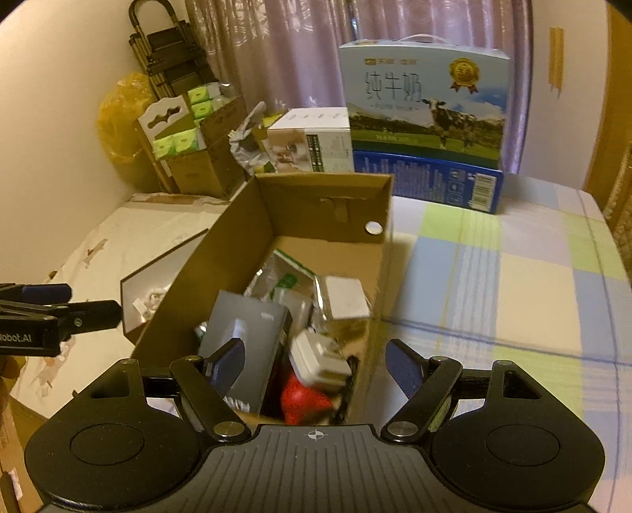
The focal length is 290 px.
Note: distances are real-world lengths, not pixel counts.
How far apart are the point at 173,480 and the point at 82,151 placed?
1.723 metres

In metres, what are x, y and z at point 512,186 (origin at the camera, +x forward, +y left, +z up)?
(0.518, -0.429, 0.188)

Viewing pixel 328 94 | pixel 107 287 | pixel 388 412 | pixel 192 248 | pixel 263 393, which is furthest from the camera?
pixel 328 94

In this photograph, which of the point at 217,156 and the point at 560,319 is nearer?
the point at 560,319

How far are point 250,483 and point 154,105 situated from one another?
5.285 ft

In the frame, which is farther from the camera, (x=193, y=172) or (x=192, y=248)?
(x=193, y=172)

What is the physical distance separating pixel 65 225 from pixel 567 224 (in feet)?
6.418

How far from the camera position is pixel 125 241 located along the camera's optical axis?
114.4 centimetres

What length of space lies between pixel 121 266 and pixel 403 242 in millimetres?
1084

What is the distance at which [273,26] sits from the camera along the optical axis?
46.34 inches

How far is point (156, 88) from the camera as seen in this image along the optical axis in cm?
125.4

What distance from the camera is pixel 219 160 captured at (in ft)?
3.733

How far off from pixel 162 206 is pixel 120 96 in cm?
64.5

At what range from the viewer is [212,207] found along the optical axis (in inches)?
45.45

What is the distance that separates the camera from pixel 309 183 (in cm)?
41.2

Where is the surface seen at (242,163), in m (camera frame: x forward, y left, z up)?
(1.135, 0.296, 0.451)

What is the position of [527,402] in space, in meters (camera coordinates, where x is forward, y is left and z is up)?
(0.057, -0.056, -0.034)

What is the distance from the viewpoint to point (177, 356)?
12.03 inches

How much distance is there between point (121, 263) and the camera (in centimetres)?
103.4

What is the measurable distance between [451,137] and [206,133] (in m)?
0.966

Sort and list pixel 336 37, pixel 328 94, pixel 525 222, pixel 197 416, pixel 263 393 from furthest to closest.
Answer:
pixel 328 94
pixel 336 37
pixel 525 222
pixel 263 393
pixel 197 416

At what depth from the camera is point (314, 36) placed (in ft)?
3.802

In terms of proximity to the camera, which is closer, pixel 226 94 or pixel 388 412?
pixel 388 412
